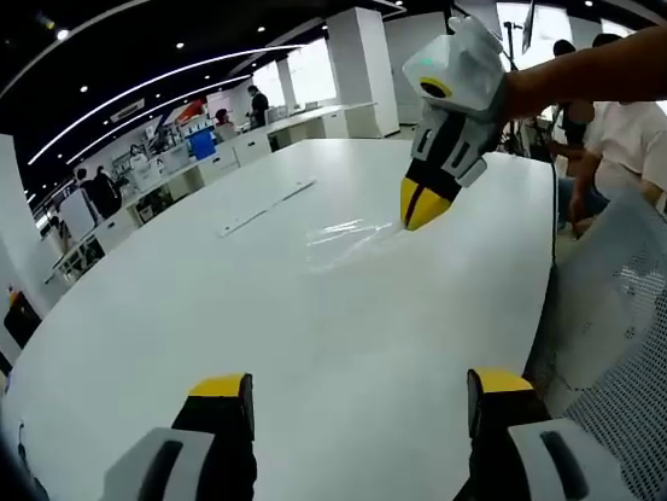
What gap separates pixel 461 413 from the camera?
0.535 feet

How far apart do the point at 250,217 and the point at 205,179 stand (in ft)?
6.701

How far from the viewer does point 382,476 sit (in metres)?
0.138

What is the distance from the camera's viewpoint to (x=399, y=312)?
0.274 m

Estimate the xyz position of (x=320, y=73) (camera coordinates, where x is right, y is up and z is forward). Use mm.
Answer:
(-377, 3684, 4394)

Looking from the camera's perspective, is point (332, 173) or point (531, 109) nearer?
point (531, 109)

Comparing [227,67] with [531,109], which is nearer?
[531,109]

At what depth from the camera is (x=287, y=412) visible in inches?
8.03

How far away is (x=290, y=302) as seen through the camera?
12.94 inches

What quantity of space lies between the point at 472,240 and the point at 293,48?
635.2 centimetres

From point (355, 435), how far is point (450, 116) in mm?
306

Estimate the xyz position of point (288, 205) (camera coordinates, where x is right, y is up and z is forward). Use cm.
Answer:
(-10.7, 10.6, 59.9)

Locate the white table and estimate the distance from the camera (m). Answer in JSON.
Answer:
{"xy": [328, 328], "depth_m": 0.279}

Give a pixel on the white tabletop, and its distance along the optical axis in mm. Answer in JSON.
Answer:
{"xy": [268, 328], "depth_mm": 298}

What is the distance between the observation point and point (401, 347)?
0.237 metres

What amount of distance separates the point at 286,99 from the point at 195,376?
6.426 metres

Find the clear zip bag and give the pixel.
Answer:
(350,239)

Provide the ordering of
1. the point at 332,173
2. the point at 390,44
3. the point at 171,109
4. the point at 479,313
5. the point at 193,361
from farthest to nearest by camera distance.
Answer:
the point at 171,109 → the point at 390,44 → the point at 332,173 → the point at 193,361 → the point at 479,313

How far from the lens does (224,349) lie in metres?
0.283

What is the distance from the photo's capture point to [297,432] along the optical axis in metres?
0.185
